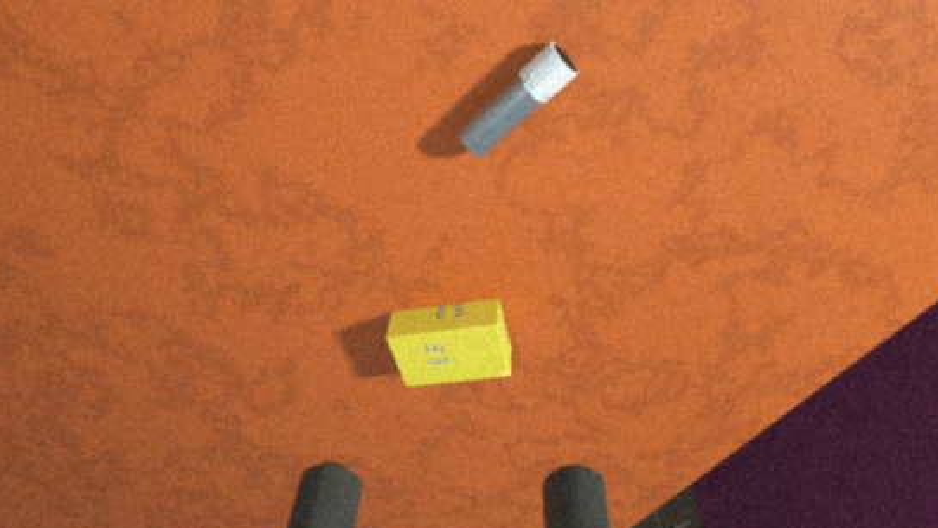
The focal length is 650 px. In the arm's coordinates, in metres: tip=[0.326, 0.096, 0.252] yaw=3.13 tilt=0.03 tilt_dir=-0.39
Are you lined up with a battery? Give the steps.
Battery: at (518, 99)
Spot straight below the gripper: (500, 10)
Gap right in the picture ≈ 0.009 m
Gap up in the picture ≈ -0.038 m
Picture right, in the arm's axes = (cos(yaw), sin(yaw)) = (cos(3.13), sin(3.13)) = (-1.000, 0.012)
Picture up, in the arm's axes = (-sin(yaw), cos(yaw)) = (-0.012, -1.000)
Move = gap right · picture right + gap up · picture up = 0.009 · (-1.000, 0.012) + (-0.038) · (-0.012, -1.000) = (-0.009, 0.038) m
Goal = tip + move = (0.326, 0.096) + (-0.009, 0.038) = (0.317, 0.134) m
Length of the move = √((-0.009)² + 0.038²) = 0.039 m
Lined up (within 0.02 m)? 0.039 ≥ 0.02, so no
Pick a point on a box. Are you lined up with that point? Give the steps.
Box: at (450, 343)
Spot straight below the gripper: (500, 10)
Gap right in the picture ≈ -0.036 m
Gap up in the picture ≈ -0.209 m
Picture right, in the arm's axes = (cos(yaw), sin(yaw)) = (cos(3.13), sin(3.13)) = (-1.000, 0.012)
Picture up, in the arm's axes = (-sin(yaw), cos(yaw)) = (-0.012, -1.000)
Move = gap right · picture right + gap up · picture up = -0.036 · (-1.000, 0.012) + (-0.209) · (-0.012, -1.000) = (0.039, 0.209) m
Goal = tip + move = (0.326, 0.096) + (0.039, 0.209) = (0.365, 0.305) m
Length of the move = √(0.039² + 0.209²) = 0.213 m
Lined up (within 0.02 m)? 0.213 ≥ 0.02, so no
